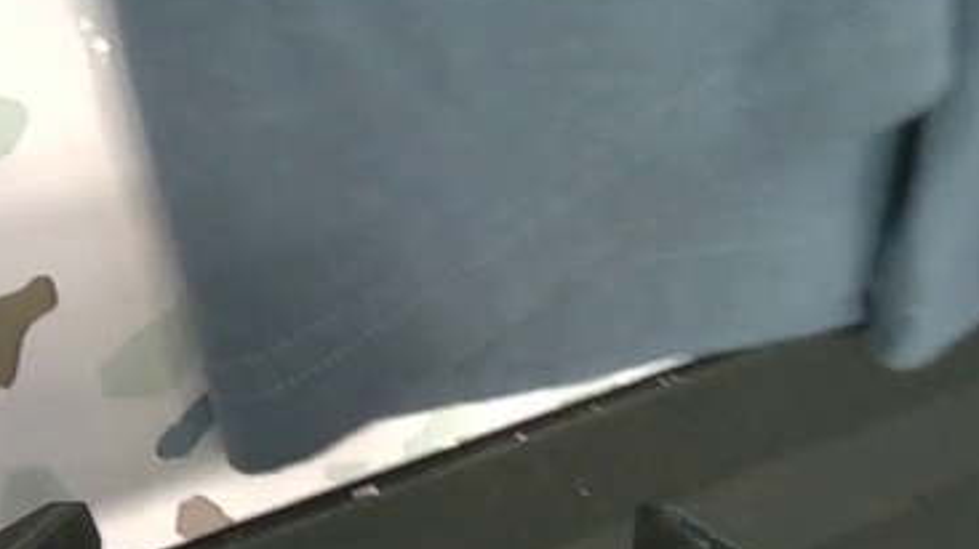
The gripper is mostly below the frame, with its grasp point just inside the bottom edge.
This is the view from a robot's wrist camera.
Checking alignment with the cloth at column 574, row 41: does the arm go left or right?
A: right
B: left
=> A
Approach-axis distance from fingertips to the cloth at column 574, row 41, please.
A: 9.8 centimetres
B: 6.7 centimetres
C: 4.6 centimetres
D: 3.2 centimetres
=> B
